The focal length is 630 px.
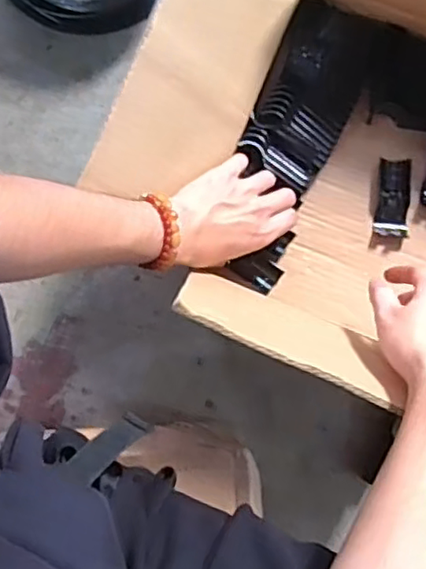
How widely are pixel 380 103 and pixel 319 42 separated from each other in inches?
3.46

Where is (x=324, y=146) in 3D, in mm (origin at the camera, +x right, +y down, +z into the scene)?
(110, -137, 623)

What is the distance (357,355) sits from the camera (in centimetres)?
51.0

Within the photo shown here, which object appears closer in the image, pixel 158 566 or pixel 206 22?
pixel 158 566

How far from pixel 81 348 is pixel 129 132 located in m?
0.289

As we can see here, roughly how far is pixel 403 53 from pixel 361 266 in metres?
0.223

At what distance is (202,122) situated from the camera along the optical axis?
0.546 m

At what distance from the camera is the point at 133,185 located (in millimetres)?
507

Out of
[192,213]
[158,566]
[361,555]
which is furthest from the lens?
[192,213]

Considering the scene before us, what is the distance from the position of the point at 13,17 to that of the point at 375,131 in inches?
17.77

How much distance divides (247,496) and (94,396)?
209mm

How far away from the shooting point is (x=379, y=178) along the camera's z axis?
0.641 metres

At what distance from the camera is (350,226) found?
645mm

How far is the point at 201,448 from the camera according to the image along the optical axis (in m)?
0.581

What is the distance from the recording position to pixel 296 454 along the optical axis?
681 millimetres

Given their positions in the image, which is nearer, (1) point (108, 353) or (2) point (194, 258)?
(2) point (194, 258)

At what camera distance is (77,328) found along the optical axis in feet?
2.303

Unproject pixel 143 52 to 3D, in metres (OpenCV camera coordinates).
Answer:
(-0.056, -0.189, 0.496)

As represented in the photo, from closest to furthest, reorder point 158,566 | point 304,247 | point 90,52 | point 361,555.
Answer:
point 361,555 → point 158,566 → point 304,247 → point 90,52

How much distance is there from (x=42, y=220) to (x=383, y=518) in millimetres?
248

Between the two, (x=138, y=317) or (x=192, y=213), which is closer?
(x=192, y=213)

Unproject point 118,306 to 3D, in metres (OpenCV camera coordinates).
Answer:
(-0.106, 0.023, 0.704)

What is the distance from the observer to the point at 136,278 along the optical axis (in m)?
0.708
